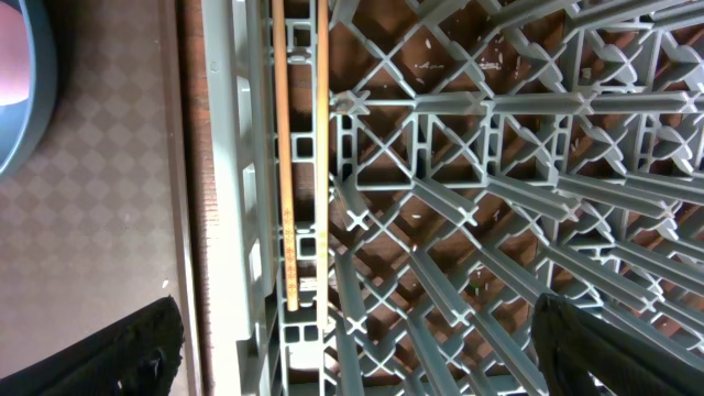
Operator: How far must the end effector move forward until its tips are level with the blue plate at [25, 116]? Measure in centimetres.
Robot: 10.3 cm
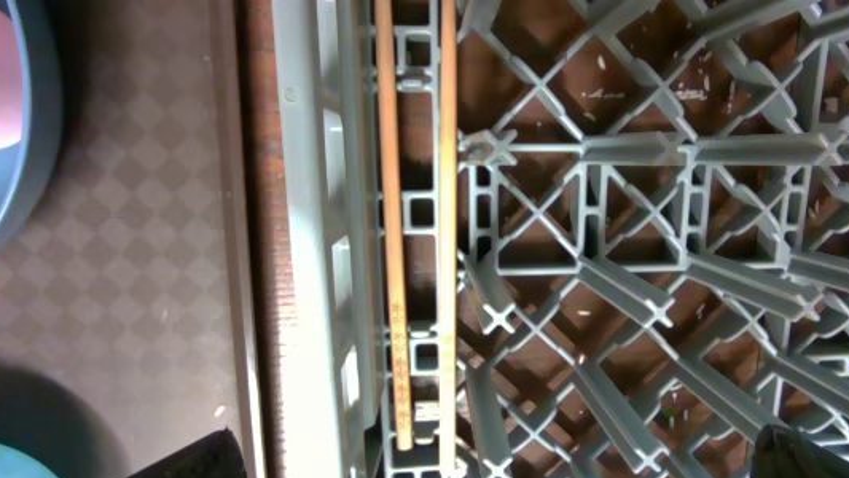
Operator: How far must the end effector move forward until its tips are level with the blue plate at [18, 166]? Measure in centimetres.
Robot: 10.2 cm
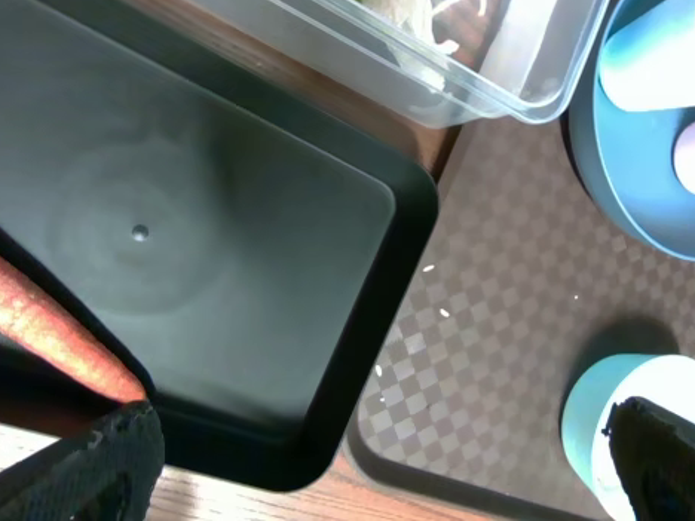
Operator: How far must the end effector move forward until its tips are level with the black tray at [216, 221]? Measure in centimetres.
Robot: 17.2 cm
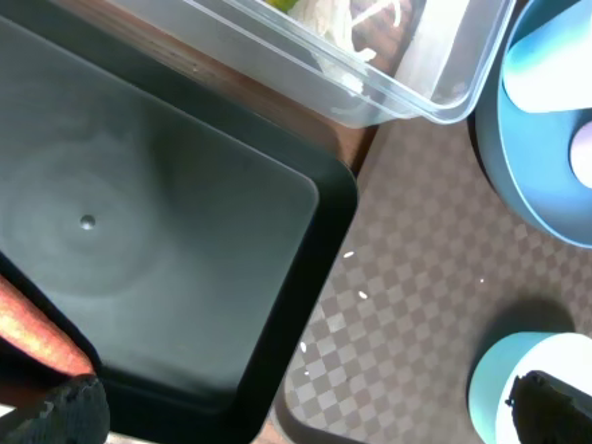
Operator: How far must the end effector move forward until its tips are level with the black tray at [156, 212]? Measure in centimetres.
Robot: 17.2 cm
